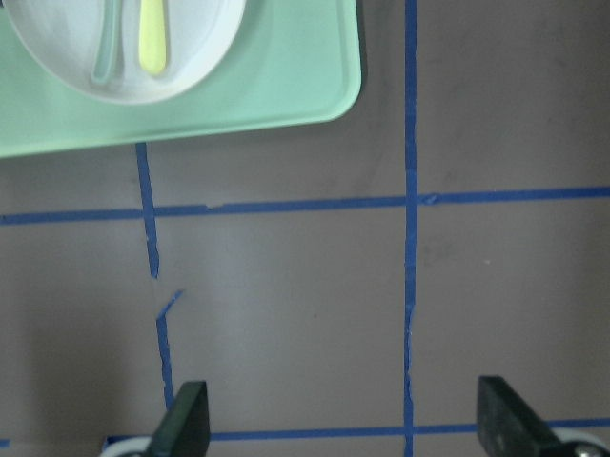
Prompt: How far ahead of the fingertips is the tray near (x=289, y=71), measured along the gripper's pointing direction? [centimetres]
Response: The tray near (x=289, y=71): 23.9 cm.

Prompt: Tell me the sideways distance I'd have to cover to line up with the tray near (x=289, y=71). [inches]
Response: It's 1.1 in to the left.

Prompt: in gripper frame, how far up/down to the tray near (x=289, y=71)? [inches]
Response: For the arm to point straight at the tray near (x=289, y=71), its up/down shift in the tool frame is 6.7 in up.

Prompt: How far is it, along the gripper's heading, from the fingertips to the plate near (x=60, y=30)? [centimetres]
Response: 22.9 cm along the approach axis.

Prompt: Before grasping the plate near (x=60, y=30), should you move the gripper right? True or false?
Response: False

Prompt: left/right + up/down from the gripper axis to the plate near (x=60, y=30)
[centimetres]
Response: Move 22.1 cm to the left and 20.2 cm up.

